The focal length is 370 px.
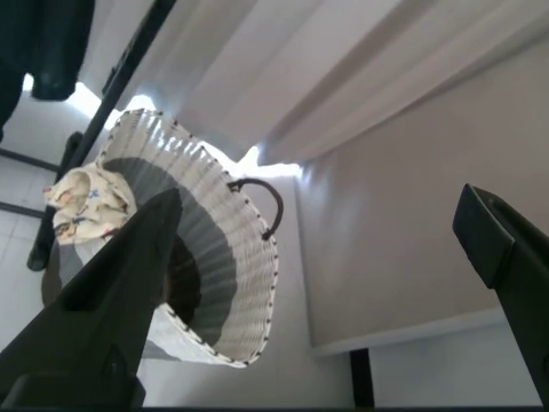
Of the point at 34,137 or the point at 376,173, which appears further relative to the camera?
the point at 376,173

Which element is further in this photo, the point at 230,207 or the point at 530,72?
the point at 530,72

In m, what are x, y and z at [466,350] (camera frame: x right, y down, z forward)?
(0.575, 0.435, 1.073)

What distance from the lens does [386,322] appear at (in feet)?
3.770

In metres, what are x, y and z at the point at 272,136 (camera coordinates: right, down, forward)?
(-0.006, -0.262, 1.395)

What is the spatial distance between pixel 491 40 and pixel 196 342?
44.32 inches

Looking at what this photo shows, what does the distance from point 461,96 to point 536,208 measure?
45.5 centimetres

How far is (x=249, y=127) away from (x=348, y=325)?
0.768 metres

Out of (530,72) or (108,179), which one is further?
(530,72)

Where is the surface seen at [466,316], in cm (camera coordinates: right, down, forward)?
(52.6, 30.3, 98.2)

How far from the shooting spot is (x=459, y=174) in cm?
113.0

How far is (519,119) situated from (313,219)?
79.6cm

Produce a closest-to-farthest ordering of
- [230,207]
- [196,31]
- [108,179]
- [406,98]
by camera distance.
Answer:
1. [108,179]
2. [230,207]
3. [196,31]
4. [406,98]

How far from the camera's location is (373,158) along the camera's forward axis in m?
1.381

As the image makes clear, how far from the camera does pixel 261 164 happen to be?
154.1cm

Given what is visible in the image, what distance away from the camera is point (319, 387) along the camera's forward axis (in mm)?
1280

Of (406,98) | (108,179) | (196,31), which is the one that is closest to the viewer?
(108,179)

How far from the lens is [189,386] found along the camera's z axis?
100.6 cm

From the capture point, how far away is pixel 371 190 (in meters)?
1.348

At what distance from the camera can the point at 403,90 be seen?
3.922 ft

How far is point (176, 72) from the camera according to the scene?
3.663ft

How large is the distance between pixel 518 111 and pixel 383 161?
0.450 metres

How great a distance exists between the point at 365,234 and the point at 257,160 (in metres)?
0.533
